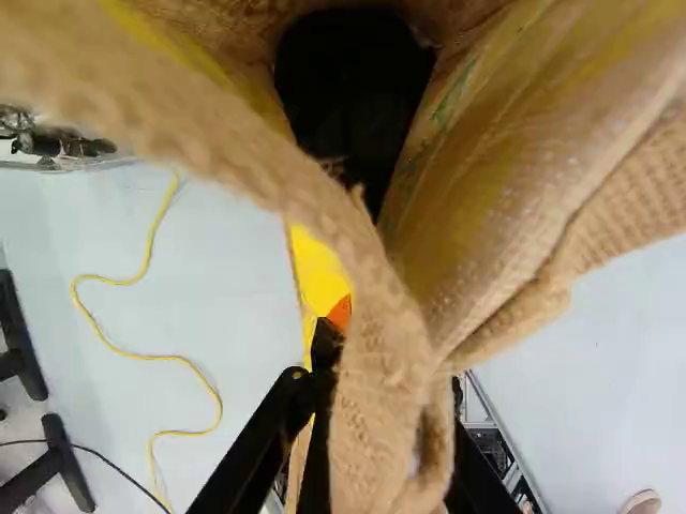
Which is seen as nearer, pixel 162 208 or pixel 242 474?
pixel 242 474

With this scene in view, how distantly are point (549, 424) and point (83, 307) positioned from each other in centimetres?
178.5

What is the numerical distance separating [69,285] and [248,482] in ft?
4.50

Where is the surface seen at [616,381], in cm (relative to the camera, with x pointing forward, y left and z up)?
(83.0, -87.4, -37.6)

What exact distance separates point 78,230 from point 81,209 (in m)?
0.08

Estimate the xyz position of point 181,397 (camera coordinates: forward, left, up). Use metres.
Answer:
(1.019, 0.687, -0.520)

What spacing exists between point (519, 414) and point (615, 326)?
1.388 ft

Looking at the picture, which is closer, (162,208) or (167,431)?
(162,208)

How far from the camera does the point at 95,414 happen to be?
1.09 m

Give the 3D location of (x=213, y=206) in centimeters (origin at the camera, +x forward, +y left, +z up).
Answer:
(82.2, 44.8, 20.0)

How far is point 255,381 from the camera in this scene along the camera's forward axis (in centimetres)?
96.7

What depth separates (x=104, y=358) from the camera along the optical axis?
101.6 centimetres

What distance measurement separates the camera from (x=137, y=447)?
1.11m

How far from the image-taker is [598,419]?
34.08 inches

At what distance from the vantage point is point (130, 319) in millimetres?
965

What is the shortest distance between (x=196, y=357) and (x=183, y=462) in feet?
1.78

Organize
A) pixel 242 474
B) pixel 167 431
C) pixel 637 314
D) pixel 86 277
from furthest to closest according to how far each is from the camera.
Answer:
pixel 167 431, pixel 86 277, pixel 637 314, pixel 242 474

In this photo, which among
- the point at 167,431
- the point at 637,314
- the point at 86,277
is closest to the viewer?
the point at 637,314

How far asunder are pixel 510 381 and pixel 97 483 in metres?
1.94

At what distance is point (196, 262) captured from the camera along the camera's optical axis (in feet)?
2.89

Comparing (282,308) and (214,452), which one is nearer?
(282,308)

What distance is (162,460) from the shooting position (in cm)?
111.2

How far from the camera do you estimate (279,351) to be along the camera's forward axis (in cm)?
92.6
